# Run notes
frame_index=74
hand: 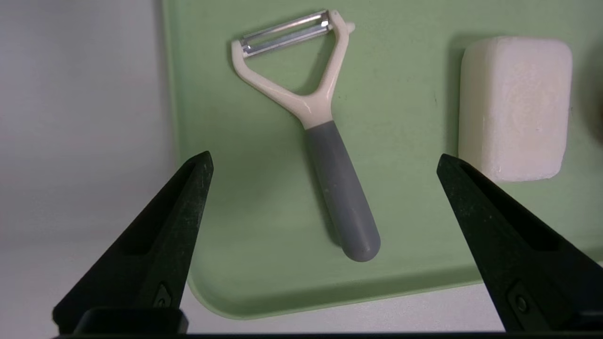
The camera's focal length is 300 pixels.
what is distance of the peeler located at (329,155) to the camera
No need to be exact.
170 mm.
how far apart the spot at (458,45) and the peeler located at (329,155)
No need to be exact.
115 mm.
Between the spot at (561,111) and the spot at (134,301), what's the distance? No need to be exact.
239 mm.
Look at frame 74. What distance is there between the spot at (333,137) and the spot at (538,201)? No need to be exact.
169 mm.
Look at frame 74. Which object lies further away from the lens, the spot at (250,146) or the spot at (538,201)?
The spot at (538,201).
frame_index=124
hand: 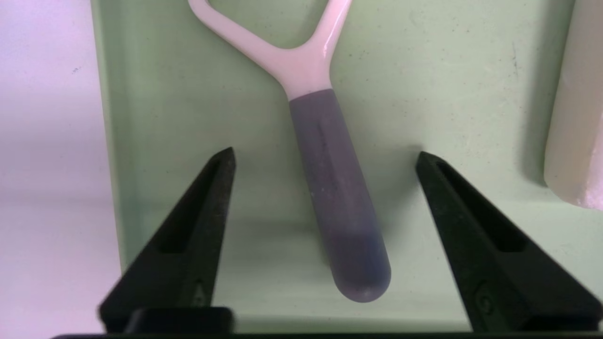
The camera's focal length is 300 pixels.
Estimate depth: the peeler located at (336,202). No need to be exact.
114 mm.
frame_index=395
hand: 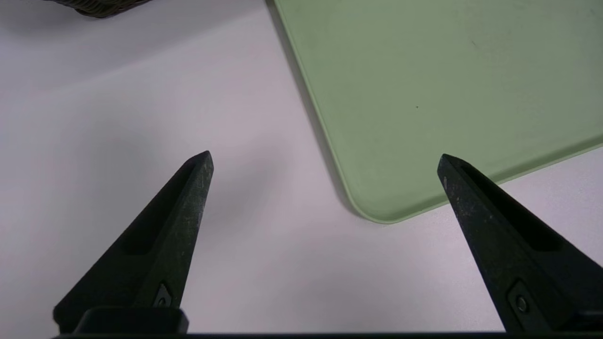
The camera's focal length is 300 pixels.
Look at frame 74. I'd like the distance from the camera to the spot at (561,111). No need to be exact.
185 mm.
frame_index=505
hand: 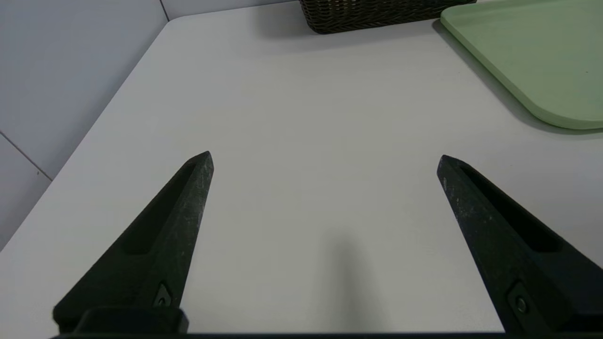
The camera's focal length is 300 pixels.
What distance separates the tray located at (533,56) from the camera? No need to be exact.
317 mm.
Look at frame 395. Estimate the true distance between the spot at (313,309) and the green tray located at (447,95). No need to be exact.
224 mm.
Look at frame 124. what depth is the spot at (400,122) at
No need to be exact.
125 mm.
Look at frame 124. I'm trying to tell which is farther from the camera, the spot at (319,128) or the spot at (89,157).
The spot at (89,157).
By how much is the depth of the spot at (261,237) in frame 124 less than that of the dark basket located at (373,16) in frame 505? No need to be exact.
274 mm.
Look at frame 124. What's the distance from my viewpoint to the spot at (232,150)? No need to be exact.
123 mm.
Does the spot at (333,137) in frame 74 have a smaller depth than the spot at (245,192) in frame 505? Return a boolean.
True
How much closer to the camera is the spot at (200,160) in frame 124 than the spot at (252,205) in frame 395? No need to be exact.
138 mm.
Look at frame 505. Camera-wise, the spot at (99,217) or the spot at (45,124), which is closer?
The spot at (99,217).
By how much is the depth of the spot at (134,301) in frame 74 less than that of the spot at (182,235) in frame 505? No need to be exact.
28 mm.
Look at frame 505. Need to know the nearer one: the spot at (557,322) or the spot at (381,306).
The spot at (557,322).
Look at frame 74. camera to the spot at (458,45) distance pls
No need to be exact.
195 mm.
